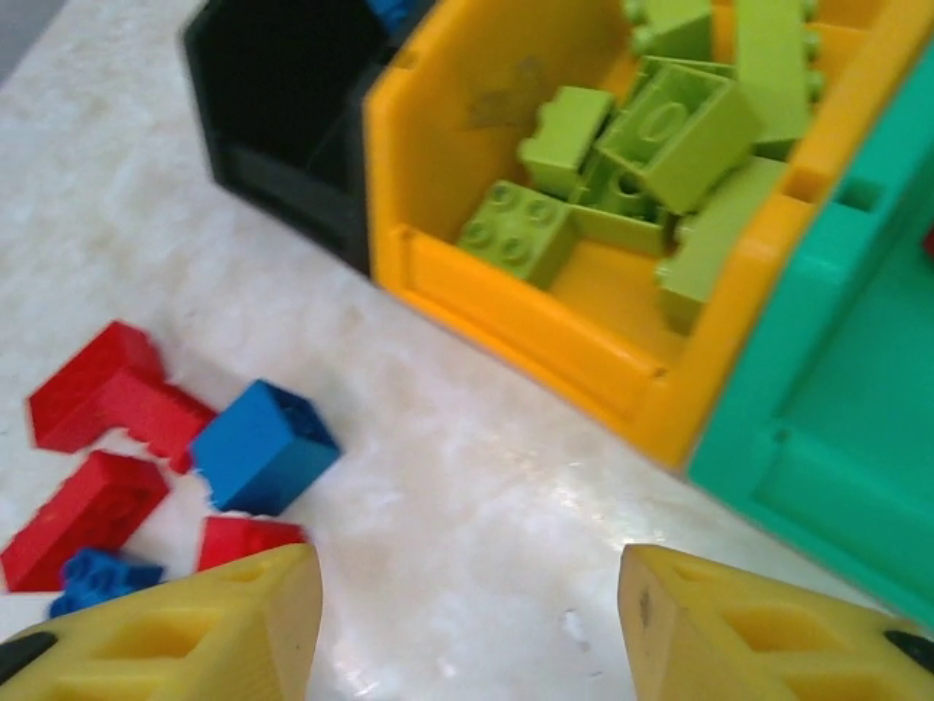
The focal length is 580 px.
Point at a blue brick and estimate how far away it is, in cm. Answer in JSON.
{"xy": [263, 446], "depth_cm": 20.2}
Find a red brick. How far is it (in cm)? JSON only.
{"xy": [102, 387], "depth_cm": 26.2}
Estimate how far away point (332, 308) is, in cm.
25.4
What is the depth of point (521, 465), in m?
0.197
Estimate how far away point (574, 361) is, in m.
0.159
